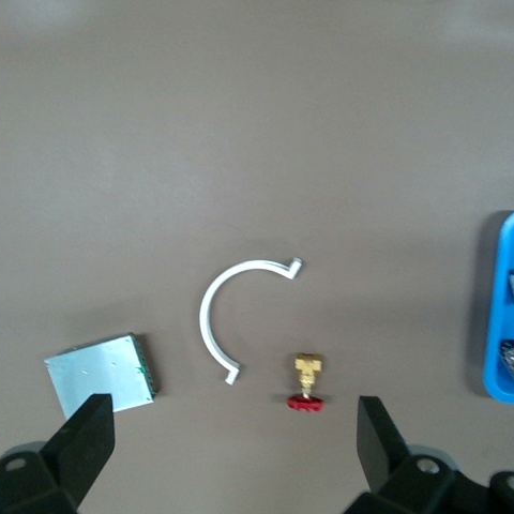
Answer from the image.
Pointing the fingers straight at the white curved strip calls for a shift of five centimetres right and one centimetre up.
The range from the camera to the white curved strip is fifty-six centimetres.
